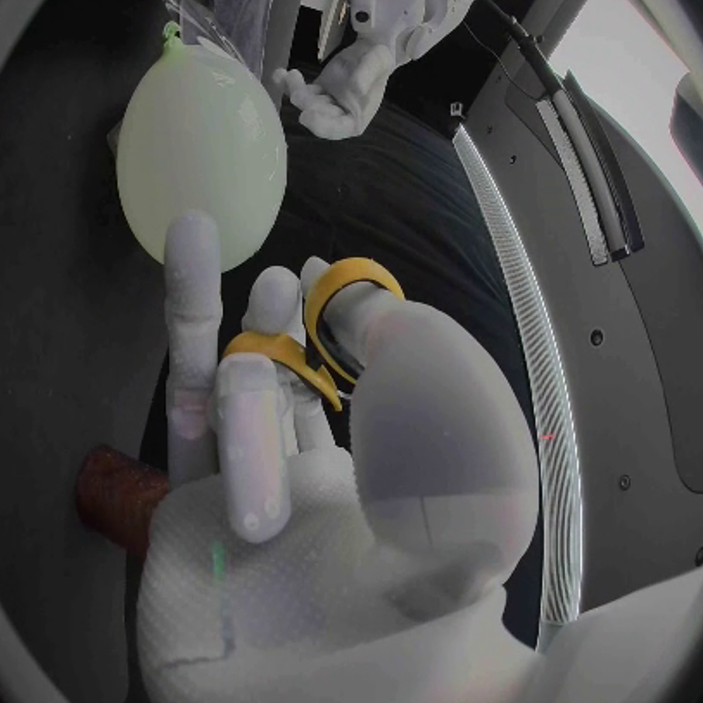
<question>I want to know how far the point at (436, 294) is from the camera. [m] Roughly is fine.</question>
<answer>1.10 metres</answer>
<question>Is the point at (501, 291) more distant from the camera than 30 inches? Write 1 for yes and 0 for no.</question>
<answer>1</answer>
